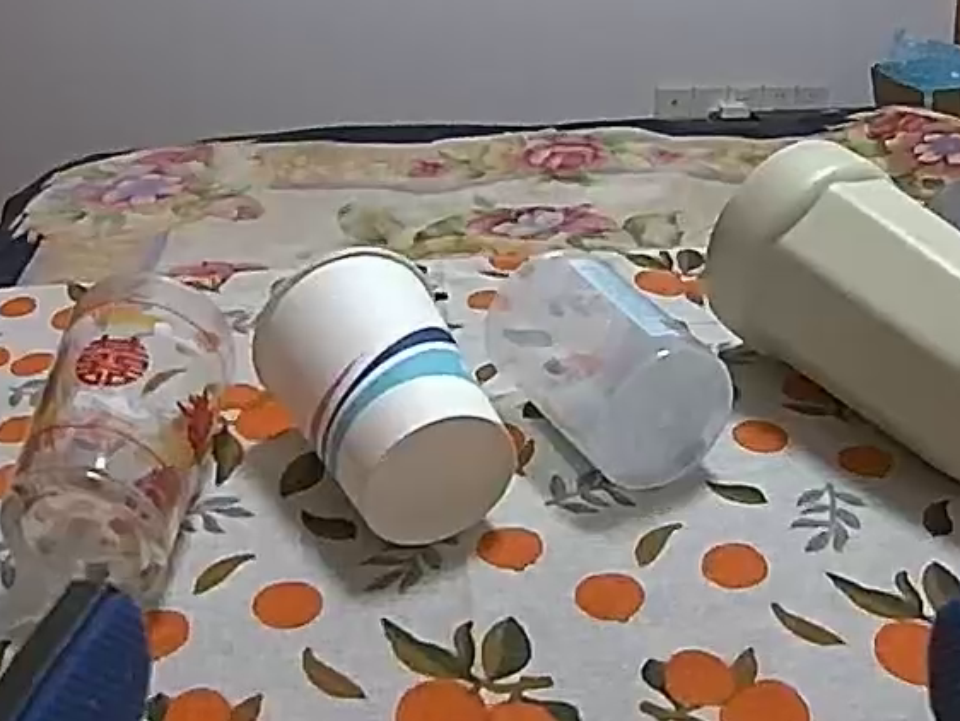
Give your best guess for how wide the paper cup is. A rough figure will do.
About 56 mm.

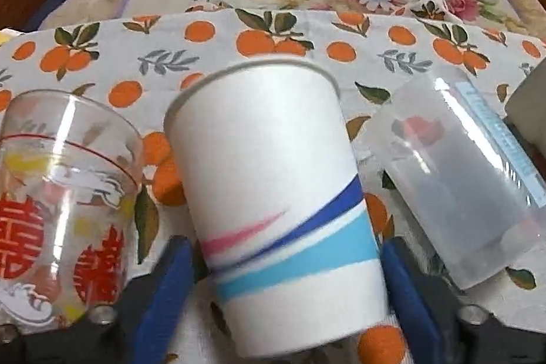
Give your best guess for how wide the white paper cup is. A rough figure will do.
About 53 mm.

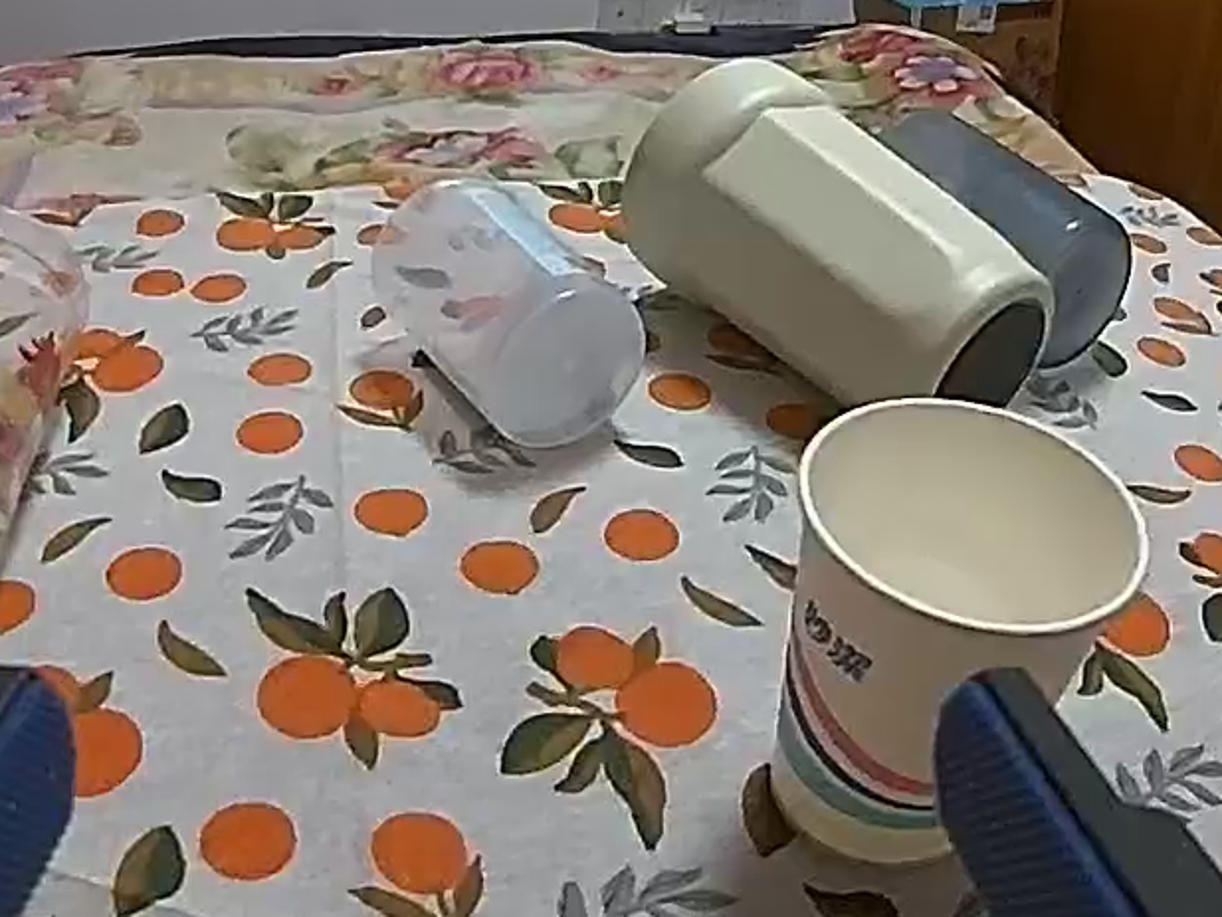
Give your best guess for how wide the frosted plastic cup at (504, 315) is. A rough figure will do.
About 55 mm.

